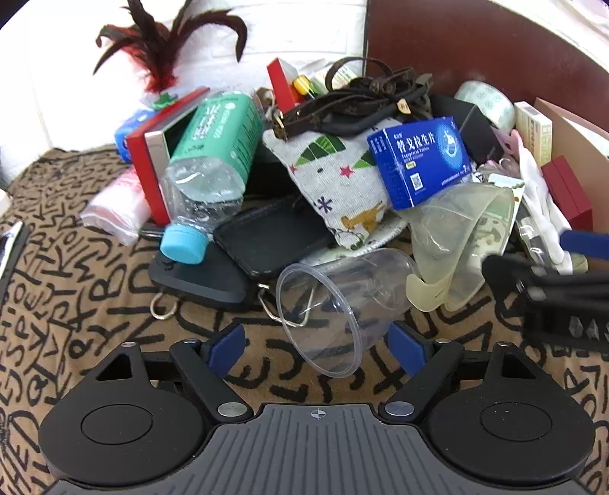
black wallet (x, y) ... (270,232)
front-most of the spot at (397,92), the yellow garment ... not in frame
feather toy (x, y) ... (160,50)
